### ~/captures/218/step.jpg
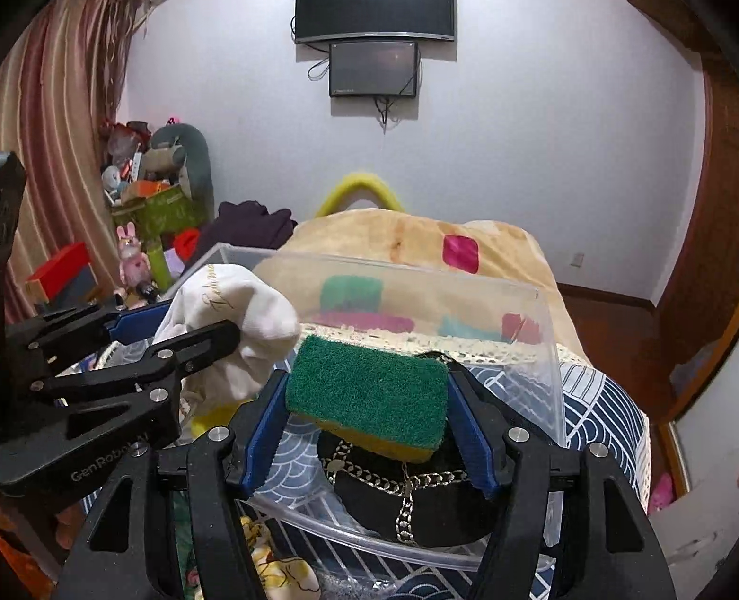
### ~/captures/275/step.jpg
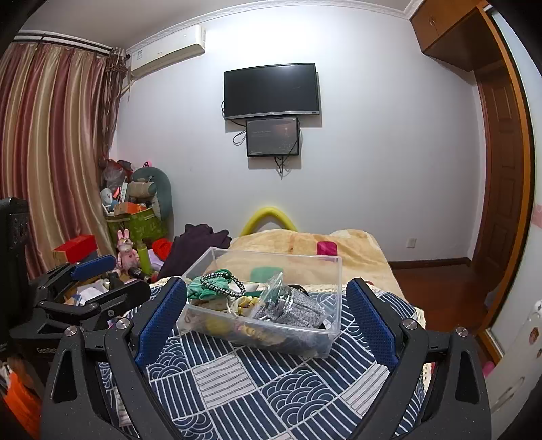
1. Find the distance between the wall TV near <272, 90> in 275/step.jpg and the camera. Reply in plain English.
Close to 131.9 cm.
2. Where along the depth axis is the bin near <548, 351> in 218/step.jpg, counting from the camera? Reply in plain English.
Estimated at 13.3 cm.
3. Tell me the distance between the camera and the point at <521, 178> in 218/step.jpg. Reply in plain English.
I'd estimate 121.4 cm.
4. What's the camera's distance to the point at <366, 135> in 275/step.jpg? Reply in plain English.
It's roughly 134.5 cm from the lens.
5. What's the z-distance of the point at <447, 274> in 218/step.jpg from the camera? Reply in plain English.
Estimated at 18.0 cm.
